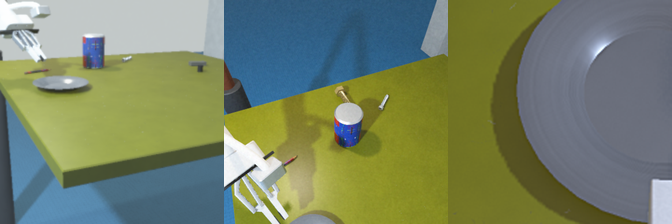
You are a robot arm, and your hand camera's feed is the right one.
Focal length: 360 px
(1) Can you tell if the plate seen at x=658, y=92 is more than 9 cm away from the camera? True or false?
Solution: True.
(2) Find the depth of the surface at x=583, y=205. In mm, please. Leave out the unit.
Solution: 172
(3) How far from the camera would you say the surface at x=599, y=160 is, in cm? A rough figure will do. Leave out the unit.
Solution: 17
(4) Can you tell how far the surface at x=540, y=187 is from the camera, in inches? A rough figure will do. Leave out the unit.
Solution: 7
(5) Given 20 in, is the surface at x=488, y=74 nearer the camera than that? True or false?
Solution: True.
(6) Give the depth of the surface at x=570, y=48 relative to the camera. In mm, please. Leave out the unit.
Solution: 200
